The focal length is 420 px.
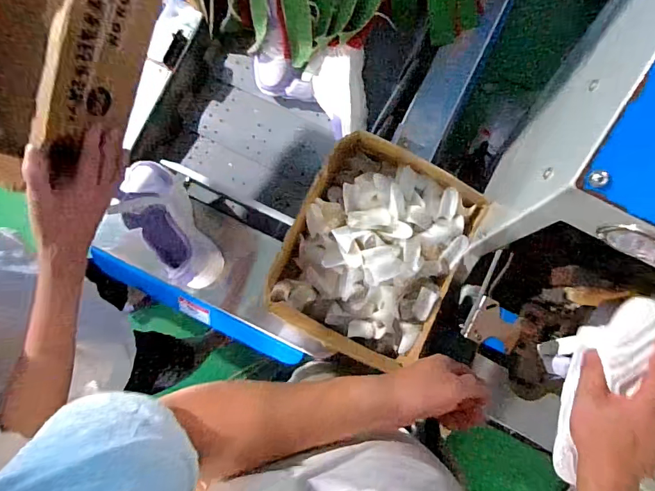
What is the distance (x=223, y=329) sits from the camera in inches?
33.45

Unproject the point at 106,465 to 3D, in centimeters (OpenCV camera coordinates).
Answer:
(-14.2, 14.5, 29.3)

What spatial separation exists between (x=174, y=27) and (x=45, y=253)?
53.2 centimetres

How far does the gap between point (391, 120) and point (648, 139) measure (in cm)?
60.1

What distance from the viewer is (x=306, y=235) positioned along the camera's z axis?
67.8cm

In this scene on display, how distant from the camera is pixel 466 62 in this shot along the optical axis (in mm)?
762

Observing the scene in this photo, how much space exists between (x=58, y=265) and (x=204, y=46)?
21.49 inches

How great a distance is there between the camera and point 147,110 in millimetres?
837

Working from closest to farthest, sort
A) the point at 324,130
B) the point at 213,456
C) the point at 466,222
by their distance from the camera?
the point at 213,456 < the point at 466,222 < the point at 324,130

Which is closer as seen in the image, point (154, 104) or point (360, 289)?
point (360, 289)

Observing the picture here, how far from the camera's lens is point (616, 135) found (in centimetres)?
24.3

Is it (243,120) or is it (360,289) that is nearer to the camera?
(360,289)

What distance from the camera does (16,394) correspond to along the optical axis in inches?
19.45

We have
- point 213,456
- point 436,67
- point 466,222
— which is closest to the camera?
point 213,456

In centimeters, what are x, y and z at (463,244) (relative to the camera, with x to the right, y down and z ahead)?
(21.8, -0.1, 64.2)

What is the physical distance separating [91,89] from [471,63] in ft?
2.031

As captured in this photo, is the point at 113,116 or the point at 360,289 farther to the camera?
the point at 360,289

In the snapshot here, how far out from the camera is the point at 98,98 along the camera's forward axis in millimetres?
512

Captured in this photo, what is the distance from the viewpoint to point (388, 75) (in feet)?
2.532

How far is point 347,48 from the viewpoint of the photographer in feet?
2.433

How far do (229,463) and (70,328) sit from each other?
26.2 cm

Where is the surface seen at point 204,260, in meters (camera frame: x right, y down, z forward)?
(-0.204, 0.026, 0.748)

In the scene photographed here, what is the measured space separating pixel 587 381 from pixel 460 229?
301 mm
